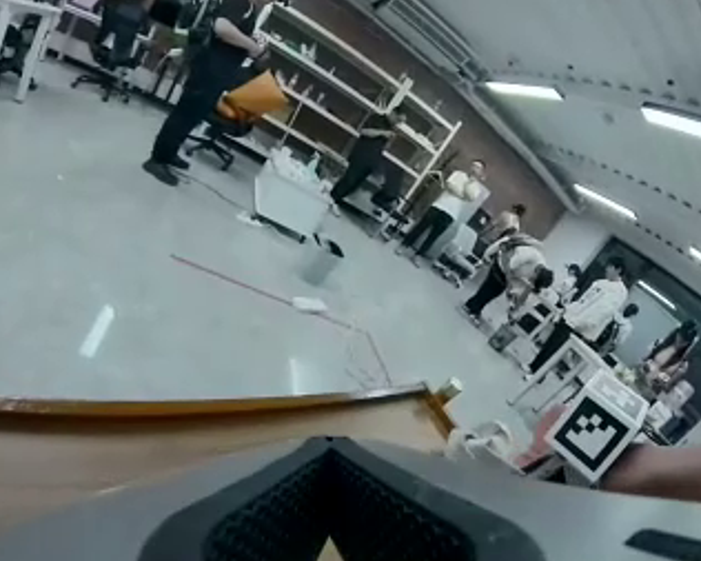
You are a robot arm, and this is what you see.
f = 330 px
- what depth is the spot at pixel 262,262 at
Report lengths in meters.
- 1.998m.
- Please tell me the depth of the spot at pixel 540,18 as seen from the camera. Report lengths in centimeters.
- 237.0cm.
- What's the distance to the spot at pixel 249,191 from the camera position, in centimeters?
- 294.3cm.
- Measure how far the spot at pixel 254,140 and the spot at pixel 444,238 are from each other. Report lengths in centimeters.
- 303.9cm.
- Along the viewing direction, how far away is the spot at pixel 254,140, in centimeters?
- 404.0cm.
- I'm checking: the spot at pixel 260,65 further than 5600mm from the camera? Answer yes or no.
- No.
